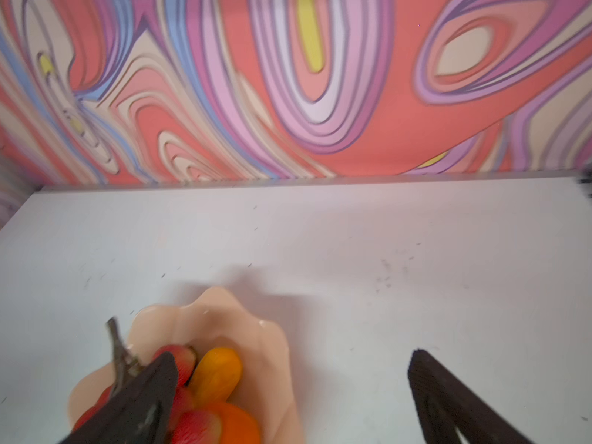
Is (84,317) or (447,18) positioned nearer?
(447,18)

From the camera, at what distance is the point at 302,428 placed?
0.275 metres

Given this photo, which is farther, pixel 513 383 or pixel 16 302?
pixel 16 302

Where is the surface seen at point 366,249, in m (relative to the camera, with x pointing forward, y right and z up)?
(0.387, 0.107, -0.041)

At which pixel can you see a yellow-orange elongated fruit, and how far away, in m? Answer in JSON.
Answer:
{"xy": [217, 374], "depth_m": 0.276}

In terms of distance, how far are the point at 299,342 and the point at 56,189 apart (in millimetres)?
706

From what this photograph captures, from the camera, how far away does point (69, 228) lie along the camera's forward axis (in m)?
0.506

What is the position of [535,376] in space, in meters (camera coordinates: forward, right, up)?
(0.276, 0.258, -0.156)

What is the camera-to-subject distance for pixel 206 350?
32.0 cm

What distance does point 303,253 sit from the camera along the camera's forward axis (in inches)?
15.68

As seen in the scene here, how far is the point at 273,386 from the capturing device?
27.6 centimetres

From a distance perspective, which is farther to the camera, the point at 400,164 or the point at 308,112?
the point at 400,164

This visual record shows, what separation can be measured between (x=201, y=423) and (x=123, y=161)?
52.7 cm

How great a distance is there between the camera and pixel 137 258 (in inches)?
17.27

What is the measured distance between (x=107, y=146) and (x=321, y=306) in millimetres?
532

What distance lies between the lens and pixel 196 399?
26.0 centimetres

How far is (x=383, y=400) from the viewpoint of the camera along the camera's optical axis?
11.03 inches

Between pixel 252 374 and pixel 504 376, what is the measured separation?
281 millimetres
